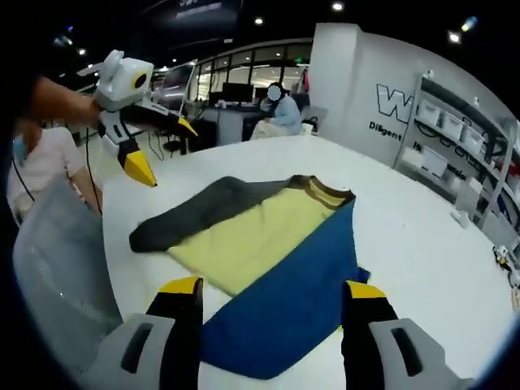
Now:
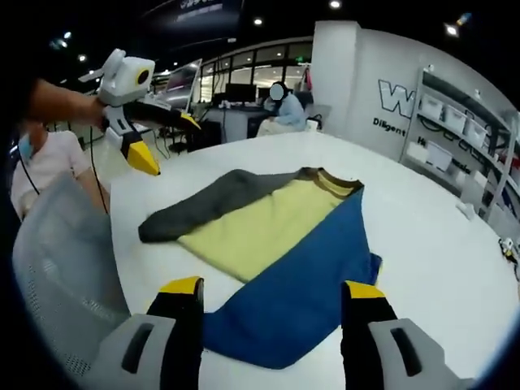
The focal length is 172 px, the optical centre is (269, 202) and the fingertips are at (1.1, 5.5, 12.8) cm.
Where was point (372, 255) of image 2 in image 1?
[360, 269]
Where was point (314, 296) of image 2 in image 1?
[302, 309]
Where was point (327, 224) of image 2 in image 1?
[318, 236]
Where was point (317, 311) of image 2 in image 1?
[306, 323]
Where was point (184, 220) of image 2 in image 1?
[174, 230]
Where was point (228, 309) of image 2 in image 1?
[217, 321]
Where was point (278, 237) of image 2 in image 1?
[266, 249]
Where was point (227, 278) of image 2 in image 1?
[216, 291]
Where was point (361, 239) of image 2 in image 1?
[350, 252]
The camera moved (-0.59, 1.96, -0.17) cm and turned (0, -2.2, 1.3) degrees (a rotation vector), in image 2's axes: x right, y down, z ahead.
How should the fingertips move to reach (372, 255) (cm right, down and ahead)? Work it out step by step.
Same point in image 1: (360, 269)
Lens distortion: too large to triangulate
Estimated depth ≈ 22.2 cm
Right of the camera ≈ 15.8 cm
Down from the camera ≈ 8.1 cm
Offset = (right, down, depth) - fingertips = (15.8, 8.1, 22.2) - (1.1, 5.5, 12.8) = (14.7, 2.6, 9.4) cm
Is that point where the fingertips would close? no
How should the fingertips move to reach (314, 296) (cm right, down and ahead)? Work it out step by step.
Same point in image 1: (302, 309)
Lens distortion: too large to triangulate
Estimated depth ≈ 18.1 cm
Right of the camera ≈ 5.4 cm
Down from the camera ≈ 11.4 cm
Offset = (right, down, depth) - fingertips = (5.4, 11.4, 18.1) - (1.1, 5.5, 12.8) = (4.3, 5.9, 5.3) cm
Is that point where the fingertips would close? no
